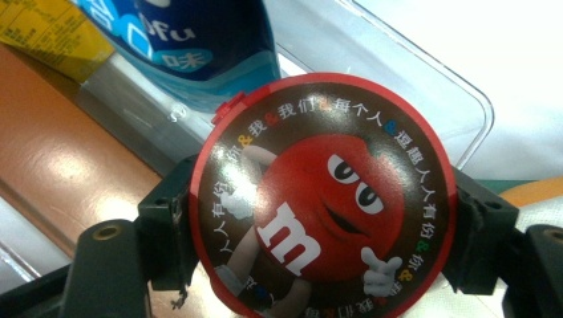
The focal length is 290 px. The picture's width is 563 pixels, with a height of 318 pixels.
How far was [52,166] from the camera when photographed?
0.392ft

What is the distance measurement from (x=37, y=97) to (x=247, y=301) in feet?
0.415

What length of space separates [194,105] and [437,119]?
0.152 m

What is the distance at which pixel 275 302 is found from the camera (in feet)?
0.244

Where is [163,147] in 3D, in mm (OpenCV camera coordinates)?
(-74, -7, 182)

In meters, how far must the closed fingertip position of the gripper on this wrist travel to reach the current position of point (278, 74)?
0.042

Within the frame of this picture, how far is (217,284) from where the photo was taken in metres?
0.074

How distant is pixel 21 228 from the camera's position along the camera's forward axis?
0.583ft

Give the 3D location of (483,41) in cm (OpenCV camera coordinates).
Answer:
(13.7, -7.9, 19.3)

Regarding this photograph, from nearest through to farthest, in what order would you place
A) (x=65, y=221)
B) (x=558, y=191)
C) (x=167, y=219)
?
(x=167, y=219) → (x=65, y=221) → (x=558, y=191)

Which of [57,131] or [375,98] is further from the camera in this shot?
[57,131]

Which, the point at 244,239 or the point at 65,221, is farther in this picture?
the point at 65,221

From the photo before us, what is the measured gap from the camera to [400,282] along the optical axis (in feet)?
0.240

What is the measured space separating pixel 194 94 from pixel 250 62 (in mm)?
34

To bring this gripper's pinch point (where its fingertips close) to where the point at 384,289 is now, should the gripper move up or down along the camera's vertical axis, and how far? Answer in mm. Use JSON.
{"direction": "down", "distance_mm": 27}

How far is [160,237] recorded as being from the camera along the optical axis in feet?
0.224

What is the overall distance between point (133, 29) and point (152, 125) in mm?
114

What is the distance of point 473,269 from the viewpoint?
0.226 ft

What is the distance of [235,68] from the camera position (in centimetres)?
10.2

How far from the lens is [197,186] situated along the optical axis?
73 millimetres

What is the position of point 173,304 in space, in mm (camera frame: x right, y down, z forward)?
(-39, 52, 103)

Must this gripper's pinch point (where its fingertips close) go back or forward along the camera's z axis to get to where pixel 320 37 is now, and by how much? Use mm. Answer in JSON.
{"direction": "forward", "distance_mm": 81}

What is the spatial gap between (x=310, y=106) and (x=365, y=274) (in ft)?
0.147

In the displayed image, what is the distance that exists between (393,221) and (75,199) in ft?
0.399

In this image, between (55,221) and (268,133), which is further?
(55,221)

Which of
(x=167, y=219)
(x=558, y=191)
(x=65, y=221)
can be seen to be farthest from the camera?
(x=558, y=191)

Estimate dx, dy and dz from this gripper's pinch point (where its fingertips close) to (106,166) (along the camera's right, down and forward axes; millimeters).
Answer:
(-81, -3, 7)
